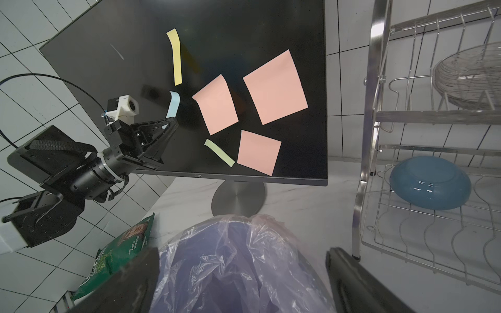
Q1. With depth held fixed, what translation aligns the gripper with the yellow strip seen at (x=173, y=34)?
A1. 4.5 inches left, 5.0 inches up

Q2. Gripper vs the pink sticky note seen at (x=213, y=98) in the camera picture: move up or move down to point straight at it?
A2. up

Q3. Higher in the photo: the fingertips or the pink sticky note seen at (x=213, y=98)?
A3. the pink sticky note seen at (x=213, y=98)

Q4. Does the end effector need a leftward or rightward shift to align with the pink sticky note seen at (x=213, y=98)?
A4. left

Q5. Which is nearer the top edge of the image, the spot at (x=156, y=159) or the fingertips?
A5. the spot at (x=156, y=159)

